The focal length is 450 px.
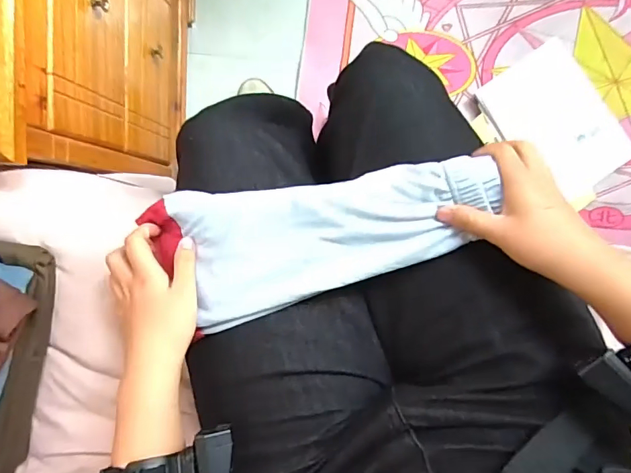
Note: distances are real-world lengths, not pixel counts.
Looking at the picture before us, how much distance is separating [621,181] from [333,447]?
878mm

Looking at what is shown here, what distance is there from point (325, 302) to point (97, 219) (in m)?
0.309

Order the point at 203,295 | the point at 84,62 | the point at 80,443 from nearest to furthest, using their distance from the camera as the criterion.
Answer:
the point at 203,295
the point at 80,443
the point at 84,62

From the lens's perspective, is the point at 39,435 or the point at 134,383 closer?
the point at 134,383

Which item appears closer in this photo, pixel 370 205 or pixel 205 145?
pixel 370 205

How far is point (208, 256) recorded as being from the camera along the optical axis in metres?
0.416

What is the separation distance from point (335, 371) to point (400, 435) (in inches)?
3.08

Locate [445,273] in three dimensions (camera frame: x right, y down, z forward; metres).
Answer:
(0.118, 0.034, 0.407)

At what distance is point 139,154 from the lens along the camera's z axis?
2.516ft

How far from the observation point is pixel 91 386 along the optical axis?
506 mm

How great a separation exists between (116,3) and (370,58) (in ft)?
1.441

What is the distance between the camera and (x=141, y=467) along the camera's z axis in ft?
1.122

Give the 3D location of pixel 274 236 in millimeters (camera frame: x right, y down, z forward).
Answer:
(-37, 0, 397)

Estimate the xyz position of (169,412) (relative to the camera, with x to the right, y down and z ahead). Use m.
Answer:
(-0.119, 0.144, 0.366)

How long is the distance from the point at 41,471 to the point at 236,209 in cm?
39.3

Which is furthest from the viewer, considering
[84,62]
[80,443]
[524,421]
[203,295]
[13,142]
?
[84,62]

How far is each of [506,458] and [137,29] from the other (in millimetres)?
794

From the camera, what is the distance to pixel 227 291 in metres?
0.401

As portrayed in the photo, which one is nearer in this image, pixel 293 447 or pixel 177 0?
pixel 293 447

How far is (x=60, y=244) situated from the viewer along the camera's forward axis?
0.502 m

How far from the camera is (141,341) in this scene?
0.385 meters

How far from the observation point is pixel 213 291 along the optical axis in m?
0.406

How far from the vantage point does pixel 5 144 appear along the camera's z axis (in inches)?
17.68
